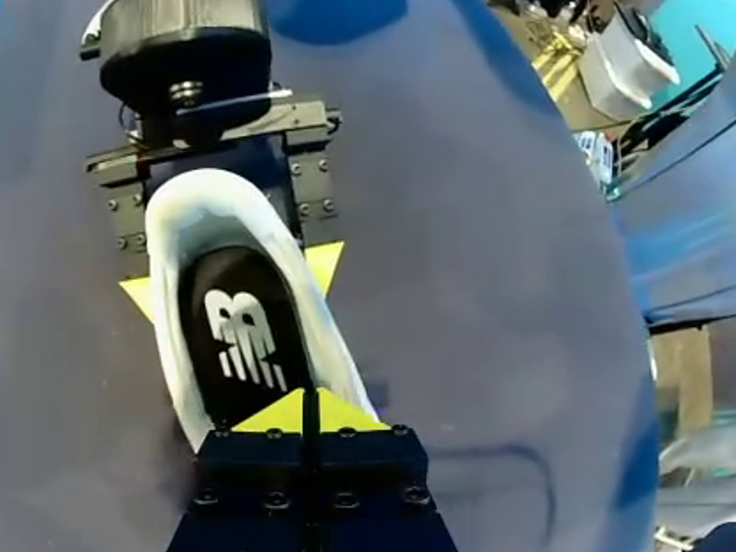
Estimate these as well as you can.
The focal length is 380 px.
Operator: Which one is more distant from the lens: the surface at 475,363 or the dark insole at 248,347? Answer in a sentence.
Robot: When the surface at 475,363 and the dark insole at 248,347 are compared by camera distance, the farther is the surface at 475,363.
Operator: In this image, which is closer: the surface at 200,99 or the surface at 273,168? Answer in a sentence.
Robot: Of the surface at 200,99 and the surface at 273,168, the lower depth value goes to the surface at 200,99.
Operator: Which one is less deep in the scene, the surface at 375,386 or the surface at 575,260? Answer in a sentence.
Robot: Checking the surface at 375,386 against the surface at 575,260, the one with less depth is the surface at 375,386.
